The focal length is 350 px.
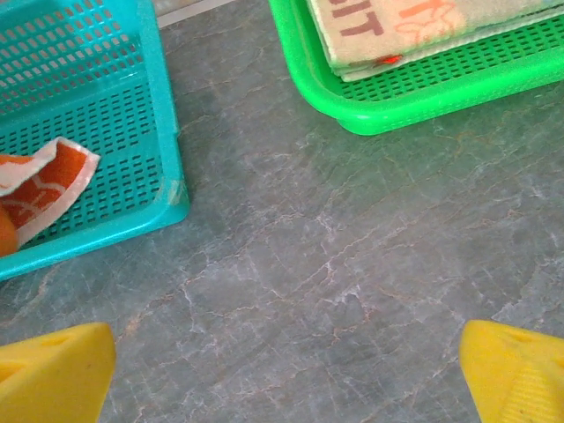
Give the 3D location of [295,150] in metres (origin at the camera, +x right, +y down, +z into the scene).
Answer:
(0.010, -0.059, 0.349)

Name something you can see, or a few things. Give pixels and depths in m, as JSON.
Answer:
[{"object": "folded cream towel", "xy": [414, 31], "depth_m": 0.331}]

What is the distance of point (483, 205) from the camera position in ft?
0.996

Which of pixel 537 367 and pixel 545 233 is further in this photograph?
pixel 545 233

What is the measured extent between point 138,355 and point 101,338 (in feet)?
0.877

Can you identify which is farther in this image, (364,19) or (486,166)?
(364,19)

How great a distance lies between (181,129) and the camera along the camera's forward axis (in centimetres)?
37.9

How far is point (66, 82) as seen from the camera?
1.290ft

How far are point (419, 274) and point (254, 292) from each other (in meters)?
0.148

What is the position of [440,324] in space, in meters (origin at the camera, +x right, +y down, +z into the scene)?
(0.128, 0.096, 0.284)

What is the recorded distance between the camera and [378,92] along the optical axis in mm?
346

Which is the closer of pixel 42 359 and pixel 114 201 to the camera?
pixel 42 359

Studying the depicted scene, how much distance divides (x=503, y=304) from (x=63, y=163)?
17.85 inches

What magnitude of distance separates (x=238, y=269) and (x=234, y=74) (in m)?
0.218

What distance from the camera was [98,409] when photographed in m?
0.088

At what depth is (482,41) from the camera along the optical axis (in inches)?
13.42

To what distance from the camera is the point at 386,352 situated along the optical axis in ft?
0.935

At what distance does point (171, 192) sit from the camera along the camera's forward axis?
9.43 inches
